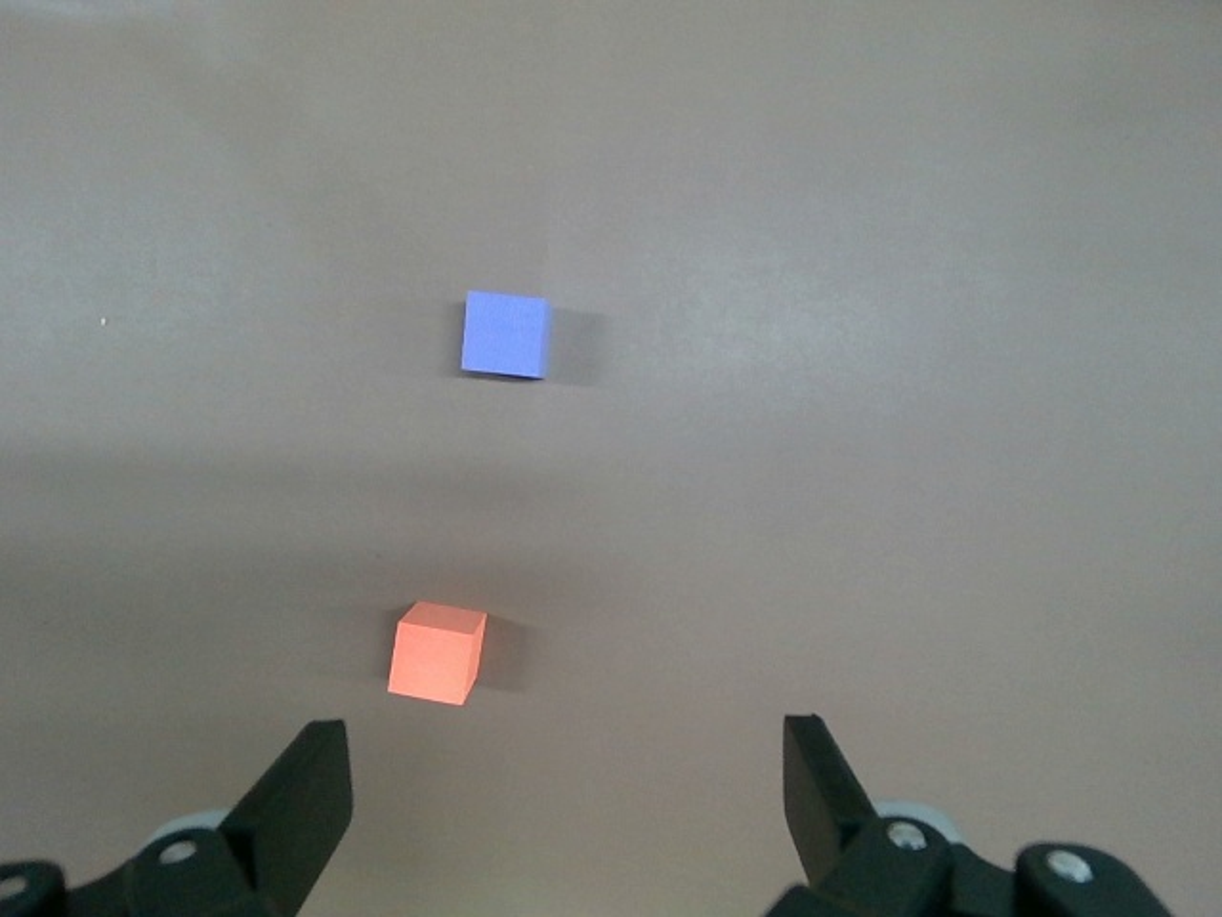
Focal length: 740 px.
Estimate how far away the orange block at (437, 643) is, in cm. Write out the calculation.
True span: about 7.7 cm
Edges: (428, 698), (445, 605)
Span in pixels = sqrt((445 - 428)^2 + (698 - 605)^2) = 95 px
Distance from the camera = focal length * true span / span in pixels = 740 * 7.7 / 95 = 60.0 cm
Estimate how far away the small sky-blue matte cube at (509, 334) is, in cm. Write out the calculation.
True span: about 6.4 cm
Edges: (464, 330), (547, 338)
Span in pixels = sqrt((547 - 464)^2 + (338 - 330)^2) = 83 px
Distance from the camera = focal length * true span / span in pixels = 740 * 6.4 / 83 = 57.1 cm
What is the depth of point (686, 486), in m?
0.64
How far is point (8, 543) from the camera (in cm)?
65.0
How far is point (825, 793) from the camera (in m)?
0.12
